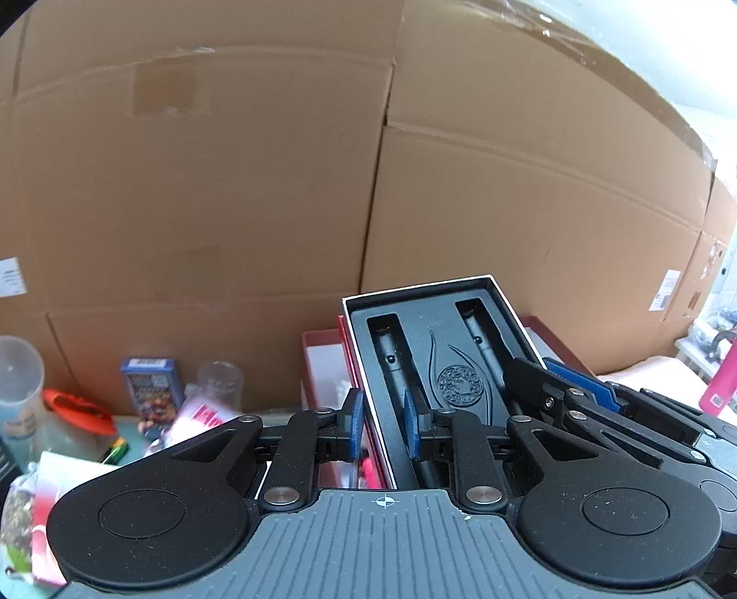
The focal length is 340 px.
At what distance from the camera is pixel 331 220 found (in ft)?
0.93

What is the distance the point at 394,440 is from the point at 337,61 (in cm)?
25.7

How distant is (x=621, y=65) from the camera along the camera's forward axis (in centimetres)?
25.6

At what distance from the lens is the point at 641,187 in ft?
1.16

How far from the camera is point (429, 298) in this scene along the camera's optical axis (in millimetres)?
192

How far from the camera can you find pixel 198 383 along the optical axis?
0.29m

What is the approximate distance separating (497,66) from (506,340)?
24.8cm

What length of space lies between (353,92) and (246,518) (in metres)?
0.27

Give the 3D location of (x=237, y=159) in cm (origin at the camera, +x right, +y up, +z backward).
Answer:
(-11.1, 11.7, -22.9)

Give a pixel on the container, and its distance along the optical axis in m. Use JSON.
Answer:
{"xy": [318, 349], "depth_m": 0.321}

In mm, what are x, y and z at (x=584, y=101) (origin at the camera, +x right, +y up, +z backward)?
(220, 230, -273)

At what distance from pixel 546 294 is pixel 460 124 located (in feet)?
0.79

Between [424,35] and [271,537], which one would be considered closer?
[271,537]

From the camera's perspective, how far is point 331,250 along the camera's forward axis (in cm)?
29.9

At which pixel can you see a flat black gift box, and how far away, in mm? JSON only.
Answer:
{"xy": [441, 363], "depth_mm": 169}

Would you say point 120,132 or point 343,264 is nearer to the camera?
point 120,132

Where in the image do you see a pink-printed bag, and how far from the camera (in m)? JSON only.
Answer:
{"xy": [202, 417], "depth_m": 0.252}

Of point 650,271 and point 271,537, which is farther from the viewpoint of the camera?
point 650,271

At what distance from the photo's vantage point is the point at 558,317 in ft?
1.42

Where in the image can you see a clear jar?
(18,392)

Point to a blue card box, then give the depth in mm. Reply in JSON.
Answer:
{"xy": [147, 384], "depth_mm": 289}

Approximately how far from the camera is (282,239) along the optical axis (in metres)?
0.28
